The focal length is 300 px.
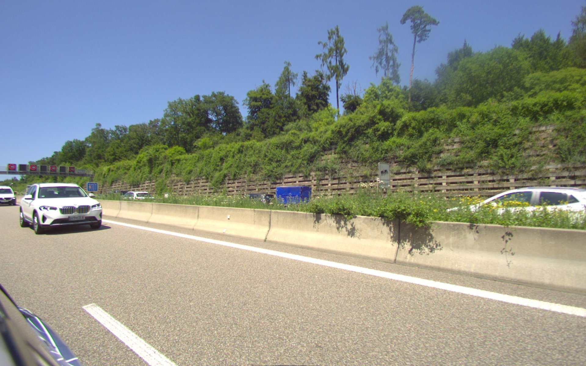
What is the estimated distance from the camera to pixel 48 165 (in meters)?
74.5

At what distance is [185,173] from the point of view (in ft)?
182

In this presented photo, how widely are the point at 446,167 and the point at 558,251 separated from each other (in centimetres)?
2456

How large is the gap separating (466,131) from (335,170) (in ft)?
42.7

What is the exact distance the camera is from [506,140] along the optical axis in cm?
2404

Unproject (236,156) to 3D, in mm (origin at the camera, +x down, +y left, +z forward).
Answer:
(-3822, 7886, 46603)

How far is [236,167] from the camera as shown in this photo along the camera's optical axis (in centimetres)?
4548

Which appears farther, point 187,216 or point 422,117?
point 422,117

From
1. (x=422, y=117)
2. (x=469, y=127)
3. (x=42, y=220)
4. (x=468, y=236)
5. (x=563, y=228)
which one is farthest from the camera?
(x=422, y=117)

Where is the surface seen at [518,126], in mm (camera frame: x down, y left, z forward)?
(-4254, -18221, 24135)

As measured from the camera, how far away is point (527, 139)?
2344 cm

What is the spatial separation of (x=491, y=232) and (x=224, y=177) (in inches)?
1761

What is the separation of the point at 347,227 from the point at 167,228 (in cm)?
734

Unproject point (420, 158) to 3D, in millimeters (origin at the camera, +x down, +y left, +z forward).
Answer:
(-2123, -12345, 28477)

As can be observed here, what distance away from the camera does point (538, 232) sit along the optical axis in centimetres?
448

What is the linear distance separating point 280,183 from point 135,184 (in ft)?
146

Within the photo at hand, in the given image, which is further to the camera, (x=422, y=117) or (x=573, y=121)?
(x=422, y=117)

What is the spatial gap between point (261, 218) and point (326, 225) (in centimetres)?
219

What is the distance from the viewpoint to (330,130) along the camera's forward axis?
36.3 meters

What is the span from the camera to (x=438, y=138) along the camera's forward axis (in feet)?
91.3

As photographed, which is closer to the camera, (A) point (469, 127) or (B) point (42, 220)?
(B) point (42, 220)

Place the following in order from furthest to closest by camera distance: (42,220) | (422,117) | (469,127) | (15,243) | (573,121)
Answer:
(422,117) > (469,127) > (573,121) > (42,220) > (15,243)

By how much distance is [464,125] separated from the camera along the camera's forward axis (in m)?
27.0
